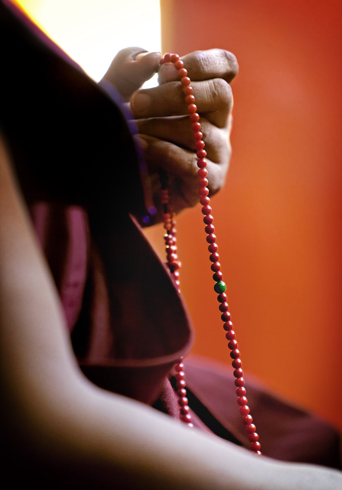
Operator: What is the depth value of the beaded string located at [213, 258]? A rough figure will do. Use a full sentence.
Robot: Relative to the camera, the beaded string located at [213, 258] sits at a depth of 0.26 m.
